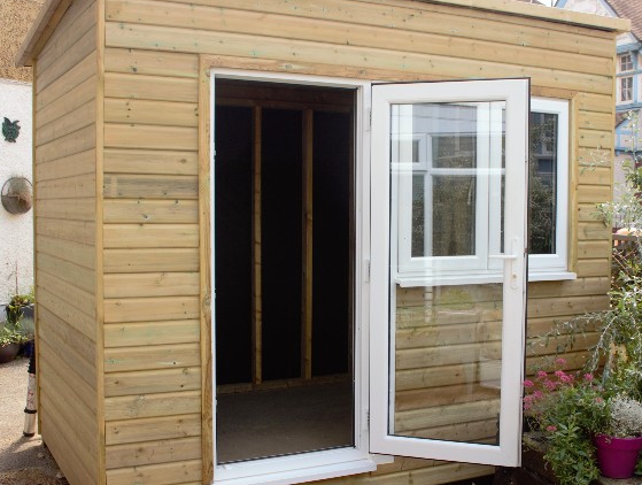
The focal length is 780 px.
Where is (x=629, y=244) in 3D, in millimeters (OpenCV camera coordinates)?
(2101, 12, 5258)

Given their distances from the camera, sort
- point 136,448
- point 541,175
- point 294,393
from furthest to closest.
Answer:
1. point 294,393
2. point 541,175
3. point 136,448

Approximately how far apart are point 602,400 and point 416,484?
1.11 metres

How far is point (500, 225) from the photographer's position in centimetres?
392

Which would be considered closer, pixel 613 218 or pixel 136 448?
pixel 136 448

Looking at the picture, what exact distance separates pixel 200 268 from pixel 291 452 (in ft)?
4.15

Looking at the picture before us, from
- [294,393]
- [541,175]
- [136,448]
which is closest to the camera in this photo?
[136,448]

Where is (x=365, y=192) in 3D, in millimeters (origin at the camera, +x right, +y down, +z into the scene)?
(229, -255, 3976)

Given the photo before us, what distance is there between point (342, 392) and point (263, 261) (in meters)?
1.15

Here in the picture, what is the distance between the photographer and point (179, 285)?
3.63 metres

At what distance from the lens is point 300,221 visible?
6.04 meters

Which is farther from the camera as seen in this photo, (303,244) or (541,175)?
(303,244)

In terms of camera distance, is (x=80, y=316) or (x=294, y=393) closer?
(x=80, y=316)

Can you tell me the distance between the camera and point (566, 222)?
15.4 ft

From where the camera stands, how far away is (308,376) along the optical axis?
19.9 ft

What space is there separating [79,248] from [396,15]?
202cm

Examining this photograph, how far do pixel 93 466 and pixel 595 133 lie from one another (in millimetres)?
3401

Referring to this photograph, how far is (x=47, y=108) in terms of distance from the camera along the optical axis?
479 cm

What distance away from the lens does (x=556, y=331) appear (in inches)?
181

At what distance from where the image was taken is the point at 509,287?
3884 mm

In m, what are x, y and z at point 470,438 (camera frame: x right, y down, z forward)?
(0.78, 1.02, 4.05)

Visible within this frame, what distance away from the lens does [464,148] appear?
3990mm

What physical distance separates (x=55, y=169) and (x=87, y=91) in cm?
102
